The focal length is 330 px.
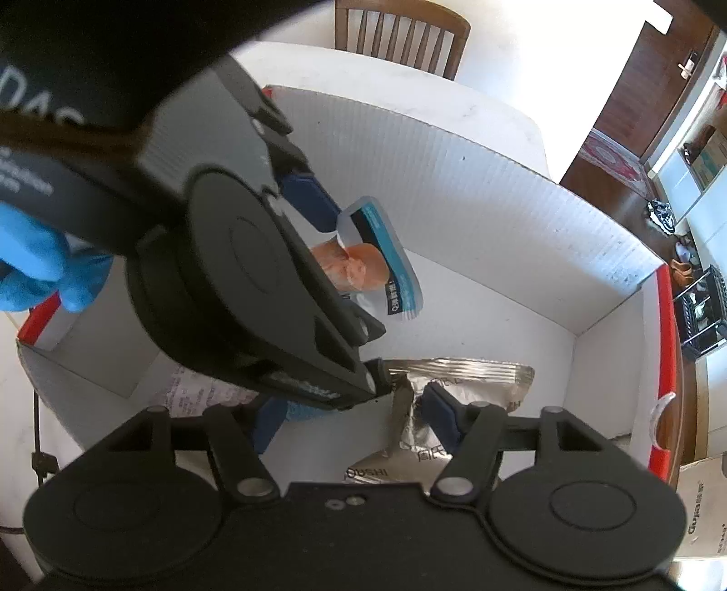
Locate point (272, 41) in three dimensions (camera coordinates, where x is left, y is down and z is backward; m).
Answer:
(0.330, -1.065, -0.994)

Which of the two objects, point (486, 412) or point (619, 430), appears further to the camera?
point (619, 430)

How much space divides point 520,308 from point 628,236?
0.353 ft

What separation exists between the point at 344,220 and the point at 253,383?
12.5 centimetres

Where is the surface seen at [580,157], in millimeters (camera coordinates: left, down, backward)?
(-1485, -1016, -1717)

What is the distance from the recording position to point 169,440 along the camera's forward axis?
0.068 m

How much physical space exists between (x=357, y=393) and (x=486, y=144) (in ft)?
1.177

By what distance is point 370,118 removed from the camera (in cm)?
17.7

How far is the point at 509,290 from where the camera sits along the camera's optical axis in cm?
23.6

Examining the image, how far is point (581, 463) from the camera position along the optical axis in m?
0.055

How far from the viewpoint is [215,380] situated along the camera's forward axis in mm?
154

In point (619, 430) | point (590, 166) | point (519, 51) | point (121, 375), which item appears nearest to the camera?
point (619, 430)

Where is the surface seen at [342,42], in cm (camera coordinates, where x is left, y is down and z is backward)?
(4.6, -92.0, -89.4)

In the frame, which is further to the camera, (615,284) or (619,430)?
(615,284)

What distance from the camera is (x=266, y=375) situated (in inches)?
2.98

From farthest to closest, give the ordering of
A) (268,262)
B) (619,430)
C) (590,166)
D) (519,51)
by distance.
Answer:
1. (590,166)
2. (519,51)
3. (619,430)
4. (268,262)

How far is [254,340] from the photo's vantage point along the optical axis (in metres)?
0.062

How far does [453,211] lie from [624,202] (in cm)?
226.3

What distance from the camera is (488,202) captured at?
7.37 inches

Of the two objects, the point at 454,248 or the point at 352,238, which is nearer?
the point at 352,238

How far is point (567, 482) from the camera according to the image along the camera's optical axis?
0.051m

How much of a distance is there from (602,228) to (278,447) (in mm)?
227

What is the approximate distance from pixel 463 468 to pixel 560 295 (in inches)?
7.83
